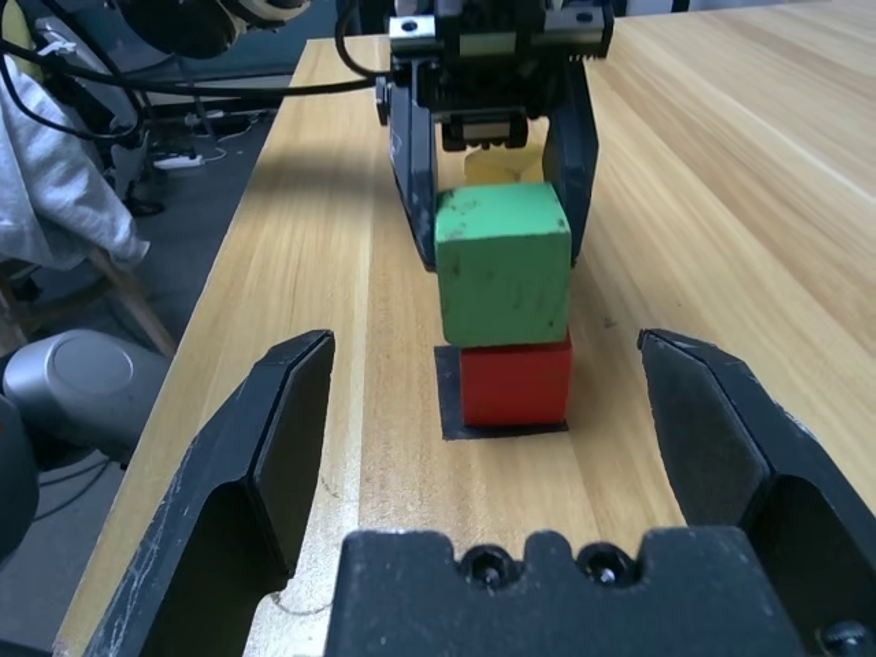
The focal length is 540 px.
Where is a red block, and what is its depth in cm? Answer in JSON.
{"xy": [512, 383], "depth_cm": 19.6}
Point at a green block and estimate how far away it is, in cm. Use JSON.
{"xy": [503, 238], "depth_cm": 15.7}
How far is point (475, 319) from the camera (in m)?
0.174
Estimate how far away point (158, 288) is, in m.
1.455
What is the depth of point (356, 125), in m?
0.447
